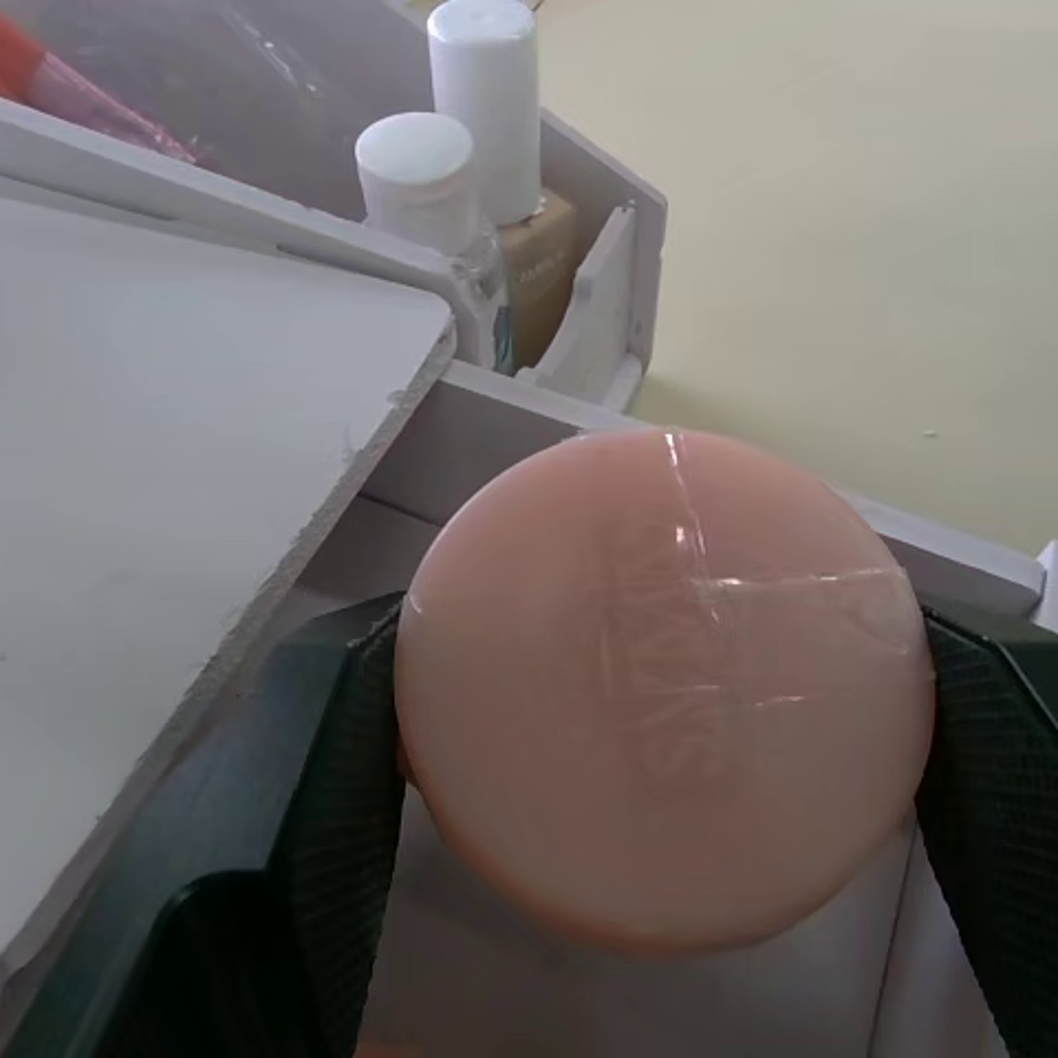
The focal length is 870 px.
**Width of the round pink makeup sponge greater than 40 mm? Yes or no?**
yes

